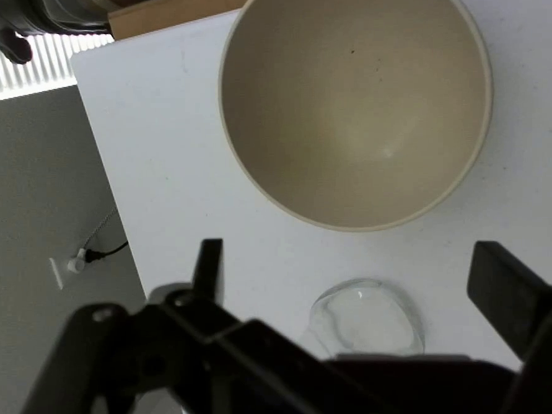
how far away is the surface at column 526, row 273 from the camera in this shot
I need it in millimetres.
around 133 mm
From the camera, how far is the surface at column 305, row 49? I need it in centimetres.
around 31.0 cm
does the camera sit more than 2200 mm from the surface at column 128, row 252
no
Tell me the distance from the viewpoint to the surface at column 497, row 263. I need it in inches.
around 5.6 in
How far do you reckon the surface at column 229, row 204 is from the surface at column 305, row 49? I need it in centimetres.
around 15.5 cm
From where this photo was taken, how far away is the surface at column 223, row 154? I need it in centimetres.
around 38.8 cm
